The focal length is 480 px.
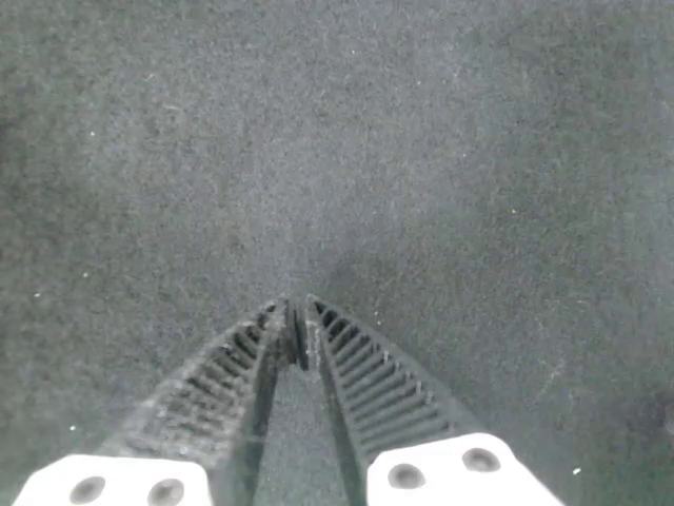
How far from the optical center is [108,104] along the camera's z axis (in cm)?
14.7

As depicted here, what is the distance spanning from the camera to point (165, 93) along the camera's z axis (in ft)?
0.485

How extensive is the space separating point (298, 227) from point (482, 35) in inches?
3.36

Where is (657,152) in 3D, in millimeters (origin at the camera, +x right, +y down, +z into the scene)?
(106, -30, 155)

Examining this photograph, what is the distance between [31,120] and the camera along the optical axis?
0.145 meters

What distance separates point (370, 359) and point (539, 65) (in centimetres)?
11.4

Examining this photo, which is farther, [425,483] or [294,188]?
[294,188]

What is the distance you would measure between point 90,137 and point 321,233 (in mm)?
76

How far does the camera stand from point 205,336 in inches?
5.69

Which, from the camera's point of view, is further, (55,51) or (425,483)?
(55,51)

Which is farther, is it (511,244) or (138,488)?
(511,244)

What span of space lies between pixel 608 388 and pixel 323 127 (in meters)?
0.121

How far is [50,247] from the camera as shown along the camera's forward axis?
0.471 feet

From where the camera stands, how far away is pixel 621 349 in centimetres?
15.2

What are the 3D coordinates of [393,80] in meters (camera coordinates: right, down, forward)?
(0.020, -0.052, 0.152)

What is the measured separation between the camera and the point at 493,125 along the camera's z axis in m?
0.153

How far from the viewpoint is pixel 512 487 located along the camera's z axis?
70mm

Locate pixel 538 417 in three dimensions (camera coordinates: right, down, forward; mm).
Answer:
(65, 53, 149)

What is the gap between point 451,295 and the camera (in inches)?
5.89

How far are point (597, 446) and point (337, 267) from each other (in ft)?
0.324

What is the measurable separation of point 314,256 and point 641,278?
105 mm
